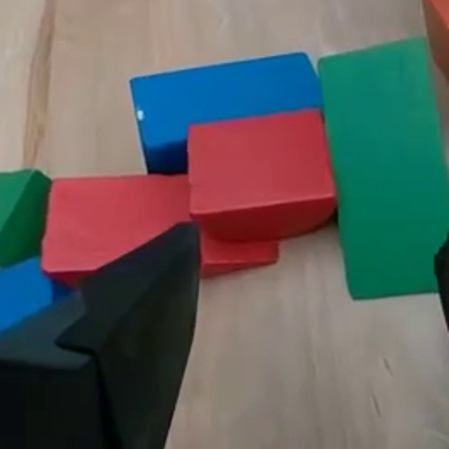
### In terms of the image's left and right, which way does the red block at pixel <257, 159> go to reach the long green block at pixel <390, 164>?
right

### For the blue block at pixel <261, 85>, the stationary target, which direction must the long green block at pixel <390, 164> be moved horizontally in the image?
left

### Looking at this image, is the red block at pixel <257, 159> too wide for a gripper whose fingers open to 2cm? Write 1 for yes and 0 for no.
1

